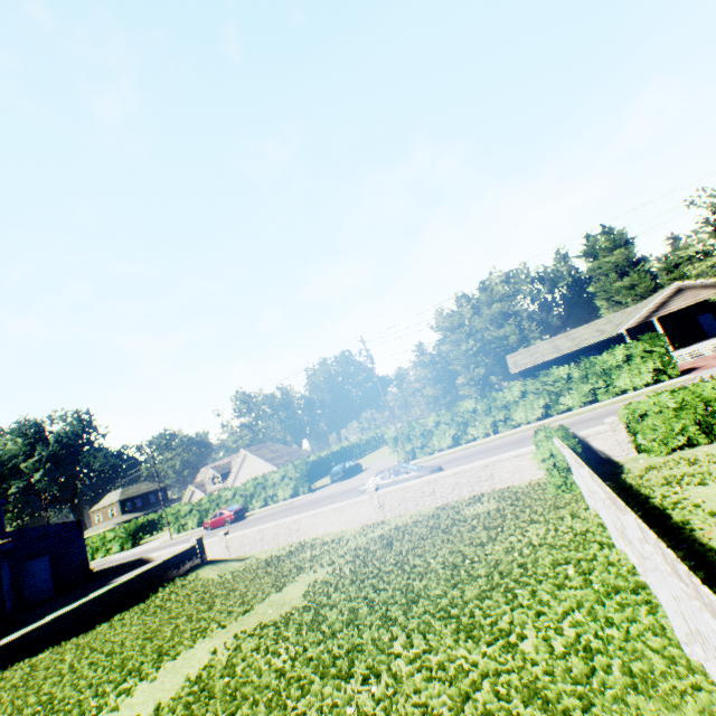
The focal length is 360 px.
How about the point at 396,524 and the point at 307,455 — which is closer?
the point at 396,524

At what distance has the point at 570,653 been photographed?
3742 mm

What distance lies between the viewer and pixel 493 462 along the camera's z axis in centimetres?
1428

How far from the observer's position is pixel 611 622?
3924 mm

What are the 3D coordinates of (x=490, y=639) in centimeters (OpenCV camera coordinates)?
(162, 344, 438)

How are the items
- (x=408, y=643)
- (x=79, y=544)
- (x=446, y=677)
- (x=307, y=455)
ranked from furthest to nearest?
(x=307, y=455) → (x=79, y=544) → (x=408, y=643) → (x=446, y=677)

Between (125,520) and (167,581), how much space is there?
65.1m

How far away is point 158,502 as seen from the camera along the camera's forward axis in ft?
250

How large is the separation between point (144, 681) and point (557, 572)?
286 inches

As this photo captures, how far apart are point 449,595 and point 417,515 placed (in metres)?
9.12

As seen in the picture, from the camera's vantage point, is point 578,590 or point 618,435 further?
point 618,435

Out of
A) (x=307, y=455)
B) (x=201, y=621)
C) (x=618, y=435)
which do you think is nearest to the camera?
(x=201, y=621)

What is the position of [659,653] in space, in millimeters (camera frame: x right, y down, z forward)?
(2805, 2753, 3330)

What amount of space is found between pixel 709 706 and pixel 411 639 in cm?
325

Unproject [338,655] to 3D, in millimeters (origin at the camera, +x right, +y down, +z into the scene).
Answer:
(-276, 4191, 5051)

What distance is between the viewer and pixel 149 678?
6387 mm

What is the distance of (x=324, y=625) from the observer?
6.44m

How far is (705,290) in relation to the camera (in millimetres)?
31078

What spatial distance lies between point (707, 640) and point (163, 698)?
23.2ft

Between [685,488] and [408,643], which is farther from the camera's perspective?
[685,488]

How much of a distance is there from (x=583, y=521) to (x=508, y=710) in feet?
15.3

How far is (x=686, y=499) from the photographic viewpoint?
6.36 m

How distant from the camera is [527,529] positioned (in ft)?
25.2
